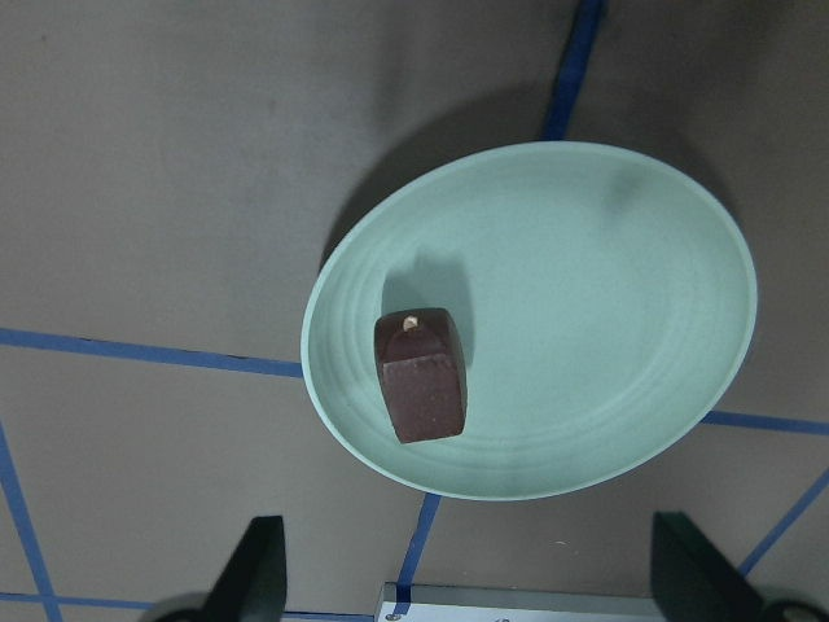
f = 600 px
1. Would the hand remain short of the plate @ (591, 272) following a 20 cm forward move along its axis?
no
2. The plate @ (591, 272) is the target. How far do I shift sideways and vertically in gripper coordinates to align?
6.4 cm right; 6.4 cm up
